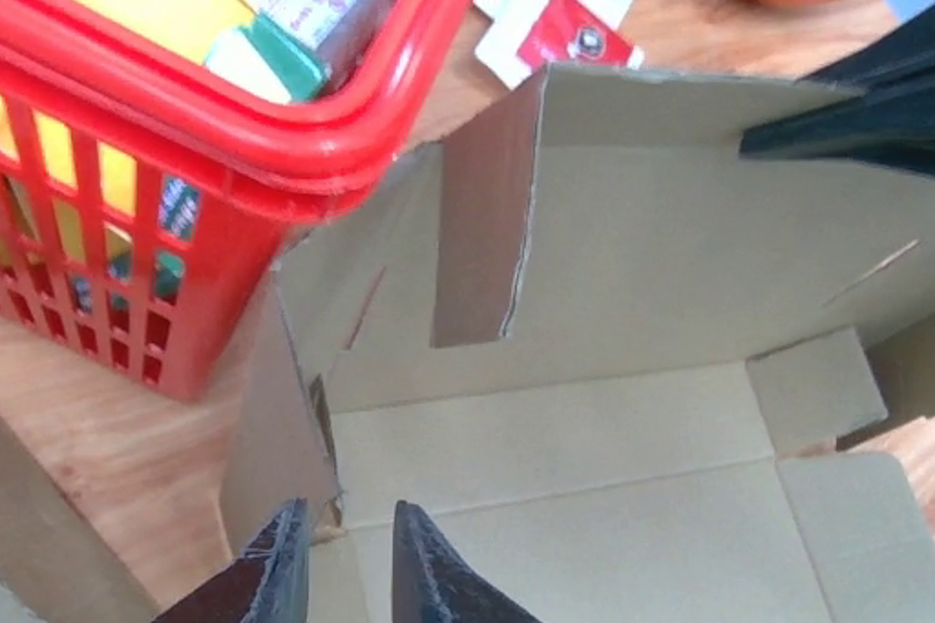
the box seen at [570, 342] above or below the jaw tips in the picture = Above.
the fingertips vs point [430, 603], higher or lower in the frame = Higher.
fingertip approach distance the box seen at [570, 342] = 17 cm.
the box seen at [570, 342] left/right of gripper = Right.
